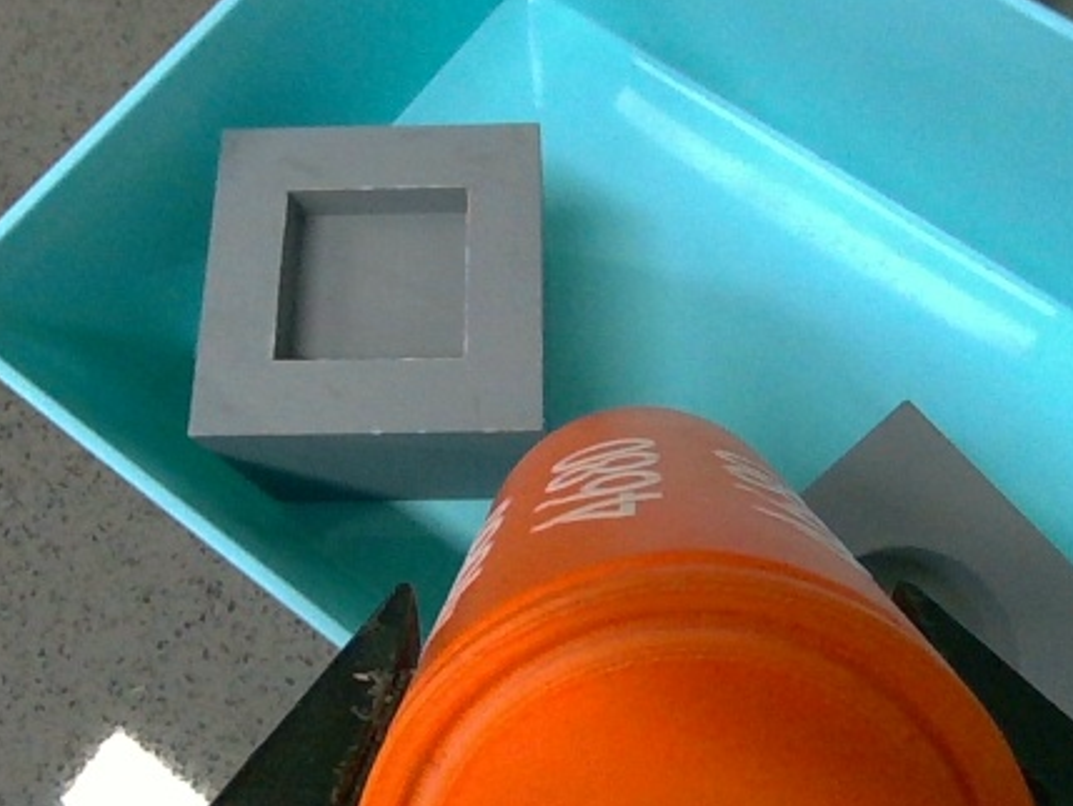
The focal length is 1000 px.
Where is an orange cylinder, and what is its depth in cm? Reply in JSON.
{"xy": [694, 757], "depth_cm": 6.4}
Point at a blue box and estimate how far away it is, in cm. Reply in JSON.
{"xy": [123, 406], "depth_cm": 26.9}
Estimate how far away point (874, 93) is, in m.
0.316
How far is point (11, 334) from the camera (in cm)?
25.5
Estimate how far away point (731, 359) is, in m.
0.336
